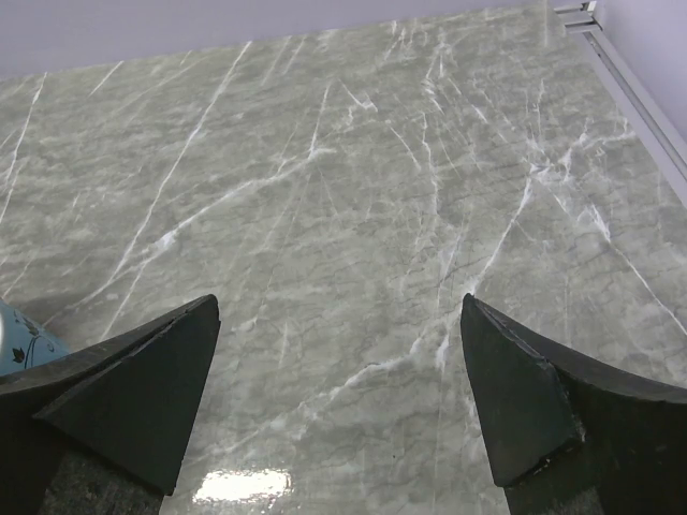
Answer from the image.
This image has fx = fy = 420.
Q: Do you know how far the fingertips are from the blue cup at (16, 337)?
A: 5.2 in away.
